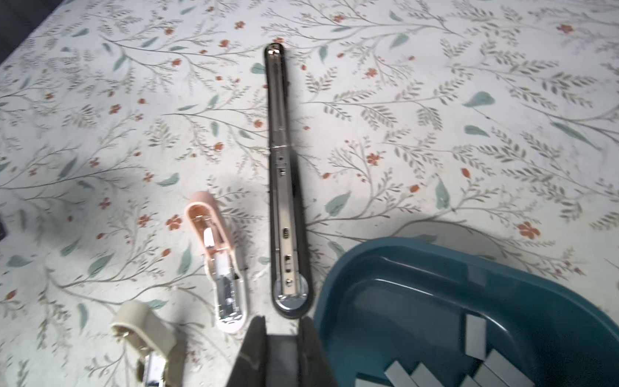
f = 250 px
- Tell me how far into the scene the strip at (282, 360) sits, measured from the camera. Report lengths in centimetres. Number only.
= 7.8
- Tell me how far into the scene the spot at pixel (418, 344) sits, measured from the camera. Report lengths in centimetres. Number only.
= 19.8
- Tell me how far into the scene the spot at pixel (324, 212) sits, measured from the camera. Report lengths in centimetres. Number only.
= 24.5
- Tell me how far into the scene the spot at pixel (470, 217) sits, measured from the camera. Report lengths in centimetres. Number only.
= 23.9
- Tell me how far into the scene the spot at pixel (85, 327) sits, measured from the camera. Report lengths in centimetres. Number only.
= 21.2
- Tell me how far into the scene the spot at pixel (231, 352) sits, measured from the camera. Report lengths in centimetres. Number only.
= 20.3
